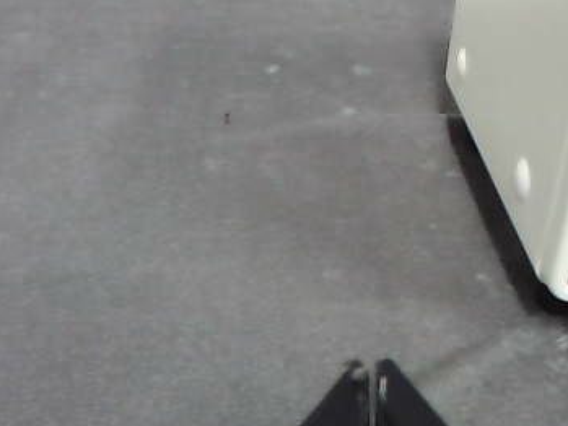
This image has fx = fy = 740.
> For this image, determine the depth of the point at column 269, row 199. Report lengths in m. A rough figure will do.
I'd say 0.38 m.
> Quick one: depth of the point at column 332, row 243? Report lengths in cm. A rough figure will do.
Estimated at 35 cm.
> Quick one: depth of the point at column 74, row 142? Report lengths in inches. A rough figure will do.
The camera is 17 in from the point at column 74, row 142.
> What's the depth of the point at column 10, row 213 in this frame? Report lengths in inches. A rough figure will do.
I'd estimate 15 in.
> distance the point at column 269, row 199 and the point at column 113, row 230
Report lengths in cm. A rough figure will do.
I'd say 8 cm.
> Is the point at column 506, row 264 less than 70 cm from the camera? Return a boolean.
true
